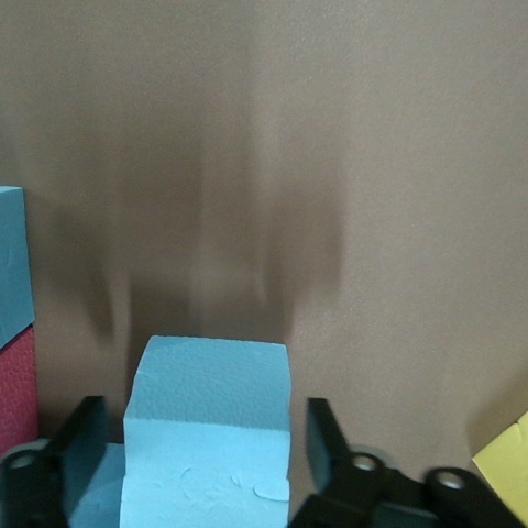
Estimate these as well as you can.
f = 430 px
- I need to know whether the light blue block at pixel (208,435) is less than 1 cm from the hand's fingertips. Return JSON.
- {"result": false}
